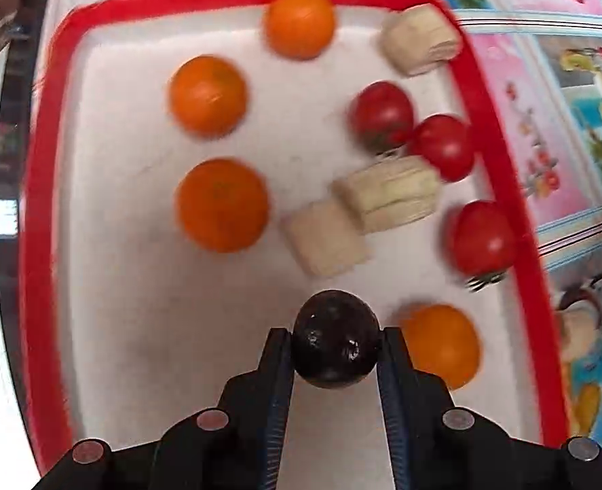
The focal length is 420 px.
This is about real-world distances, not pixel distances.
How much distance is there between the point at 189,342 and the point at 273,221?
0.061 m

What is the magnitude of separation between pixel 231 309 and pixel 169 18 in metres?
0.147

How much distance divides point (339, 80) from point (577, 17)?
0.226 meters

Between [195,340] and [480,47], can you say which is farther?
[480,47]

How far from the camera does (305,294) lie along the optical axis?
171mm

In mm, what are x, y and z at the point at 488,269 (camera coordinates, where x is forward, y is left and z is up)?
(161, -78, -11)

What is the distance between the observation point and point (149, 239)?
169 millimetres

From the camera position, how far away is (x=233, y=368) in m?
0.160

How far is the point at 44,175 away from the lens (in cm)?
14.9

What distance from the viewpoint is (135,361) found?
0.512 ft

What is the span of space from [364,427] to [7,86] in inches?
10.21

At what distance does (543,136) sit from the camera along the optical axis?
210mm

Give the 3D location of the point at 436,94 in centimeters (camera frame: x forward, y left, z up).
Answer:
(20.6, -7.2, 8.1)

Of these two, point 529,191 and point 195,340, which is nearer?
point 195,340

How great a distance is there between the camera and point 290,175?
0.183 metres

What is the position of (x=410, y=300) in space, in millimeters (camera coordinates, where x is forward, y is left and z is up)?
(175, -47, -24)

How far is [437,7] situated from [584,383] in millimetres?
217

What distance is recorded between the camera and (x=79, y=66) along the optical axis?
180 mm

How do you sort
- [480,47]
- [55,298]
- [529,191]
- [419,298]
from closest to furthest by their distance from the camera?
[55,298] → [419,298] → [529,191] → [480,47]

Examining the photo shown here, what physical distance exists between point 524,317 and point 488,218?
5.0 centimetres

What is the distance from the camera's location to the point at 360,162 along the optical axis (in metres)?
0.188

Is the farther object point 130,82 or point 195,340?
point 130,82

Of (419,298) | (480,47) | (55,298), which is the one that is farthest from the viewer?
(480,47)
